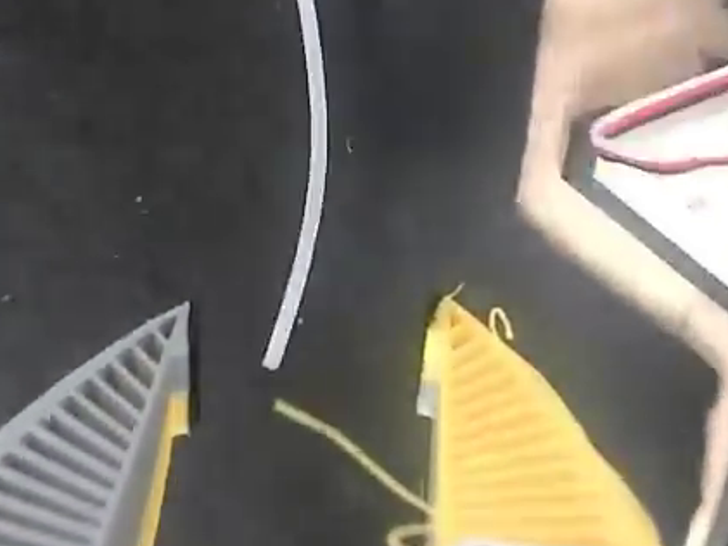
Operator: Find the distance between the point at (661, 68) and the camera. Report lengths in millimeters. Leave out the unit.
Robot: 174
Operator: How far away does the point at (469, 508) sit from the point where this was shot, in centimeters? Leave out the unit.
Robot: 9.1
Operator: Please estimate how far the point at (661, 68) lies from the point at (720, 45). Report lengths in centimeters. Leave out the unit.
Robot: 1.2
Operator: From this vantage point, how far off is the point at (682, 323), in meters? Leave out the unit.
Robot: 0.188
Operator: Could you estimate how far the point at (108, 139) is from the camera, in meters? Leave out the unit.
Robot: 0.178
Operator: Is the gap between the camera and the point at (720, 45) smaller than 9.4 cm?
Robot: no
